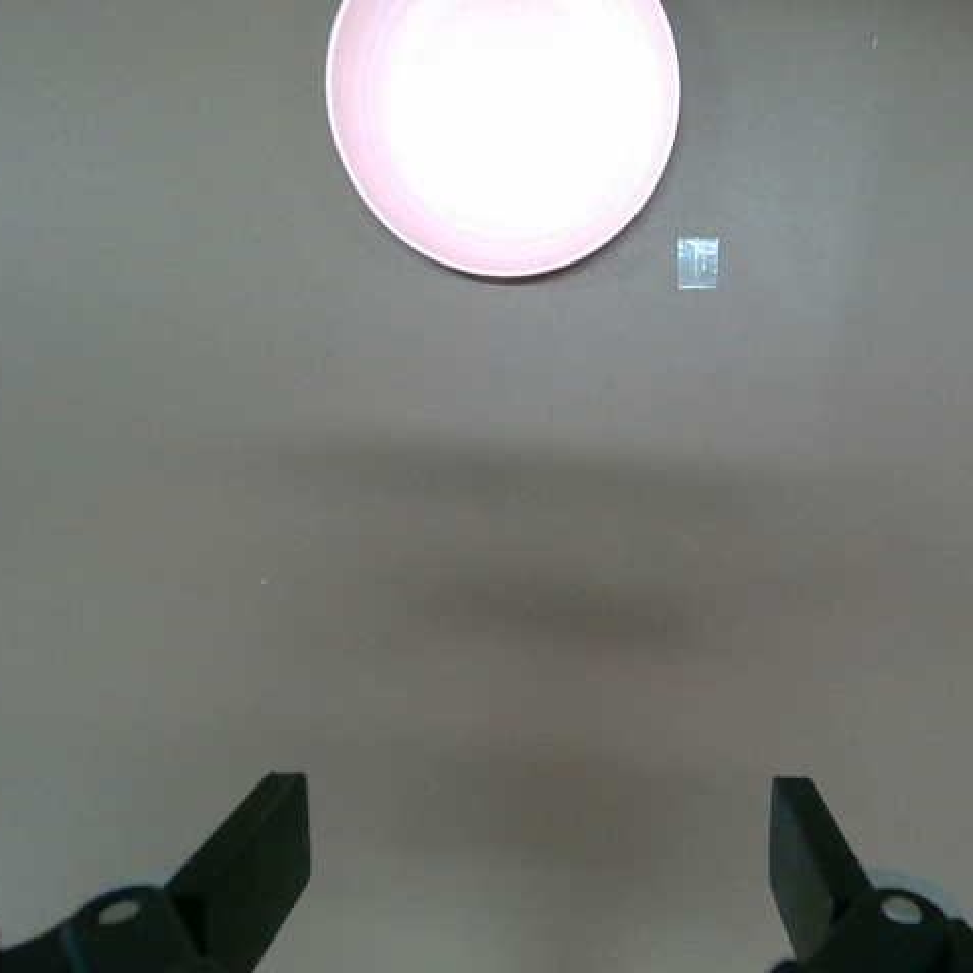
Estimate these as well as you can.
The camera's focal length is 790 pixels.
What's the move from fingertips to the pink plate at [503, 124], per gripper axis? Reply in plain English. Measured from the fingertips in the gripper frame, the pink plate lies 4.2 centimeters left, 25.2 centimeters up and 31.6 centimeters forward.
